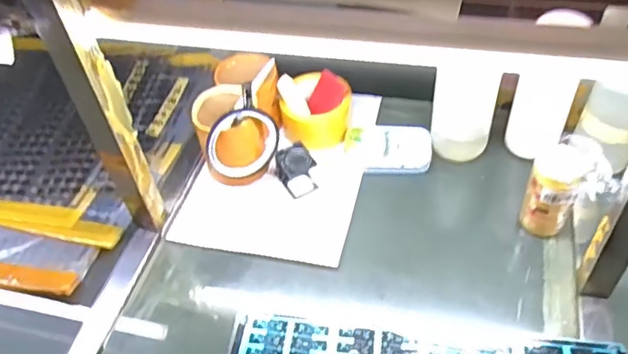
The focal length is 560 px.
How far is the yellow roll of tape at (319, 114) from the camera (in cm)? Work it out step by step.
Endpoints: (314, 71), (314, 150)
Physical size: about 10.5 cm
Size in pixels = 150 - 71 = 79 px
Depth = focal length * physical size / size in pixels = 560 * 10.5 / 79 = 74.4 cm
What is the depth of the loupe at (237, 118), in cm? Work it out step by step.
Endpoints: (267, 114), (214, 179)
Physical size: about 9.9 cm
Size in pixels = sqrt((267 - 214)^2 + (179 - 114)^2) = 84 px
Depth = focal length * physical size / size in pixels = 560 * 9.9 / 84 = 66.0 cm
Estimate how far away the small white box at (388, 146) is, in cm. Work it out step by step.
Endpoints: (344, 149), (432, 149)
Physical size: about 11.4 cm
Size in pixels = 432 - 344 = 88 px
Depth = focal length * physical size / size in pixels = 560 * 11.4 / 88 = 72.5 cm
